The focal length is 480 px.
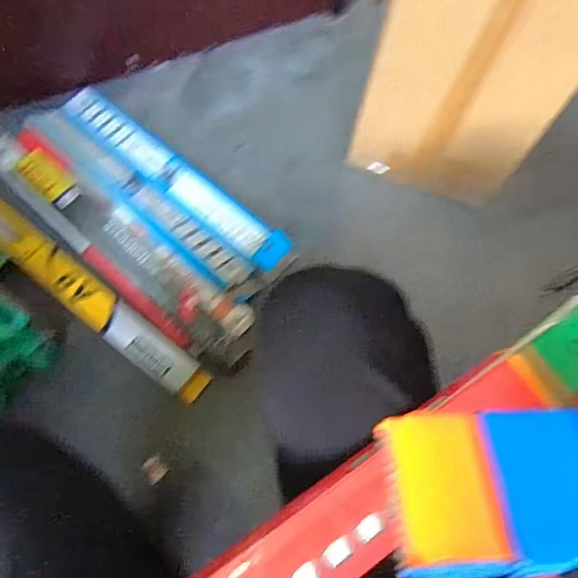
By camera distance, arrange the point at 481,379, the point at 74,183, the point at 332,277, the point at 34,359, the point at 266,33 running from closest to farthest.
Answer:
the point at 481,379 → the point at 332,277 → the point at 34,359 → the point at 74,183 → the point at 266,33

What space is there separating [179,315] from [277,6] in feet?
2.44

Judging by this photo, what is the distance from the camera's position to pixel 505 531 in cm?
17.9

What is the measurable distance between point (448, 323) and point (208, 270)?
41.5 cm

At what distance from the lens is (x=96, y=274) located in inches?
31.90

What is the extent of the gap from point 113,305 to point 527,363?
0.64m

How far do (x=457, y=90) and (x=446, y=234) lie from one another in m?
0.28

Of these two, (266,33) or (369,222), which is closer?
(369,222)

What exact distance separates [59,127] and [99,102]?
92mm

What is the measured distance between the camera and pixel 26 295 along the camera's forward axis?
0.79 meters

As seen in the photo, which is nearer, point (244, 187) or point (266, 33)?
point (244, 187)

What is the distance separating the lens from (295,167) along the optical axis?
0.93 metres

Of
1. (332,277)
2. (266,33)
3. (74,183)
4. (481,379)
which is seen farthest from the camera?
(266,33)

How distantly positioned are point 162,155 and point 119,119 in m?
0.13

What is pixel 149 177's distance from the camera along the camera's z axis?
2.873 ft

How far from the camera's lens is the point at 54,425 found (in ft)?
2.56

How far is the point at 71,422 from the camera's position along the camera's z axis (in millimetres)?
779

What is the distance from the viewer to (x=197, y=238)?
32.74 inches

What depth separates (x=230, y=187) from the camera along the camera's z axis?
0.88 m

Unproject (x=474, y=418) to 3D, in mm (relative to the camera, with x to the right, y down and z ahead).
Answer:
(79, 55, 204)

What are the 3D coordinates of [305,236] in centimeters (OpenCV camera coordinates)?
(3.0, -9.6, 88.4)

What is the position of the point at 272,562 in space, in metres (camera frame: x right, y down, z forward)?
(-0.011, 0.170, 0.299)

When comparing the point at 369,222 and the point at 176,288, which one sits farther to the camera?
the point at 369,222
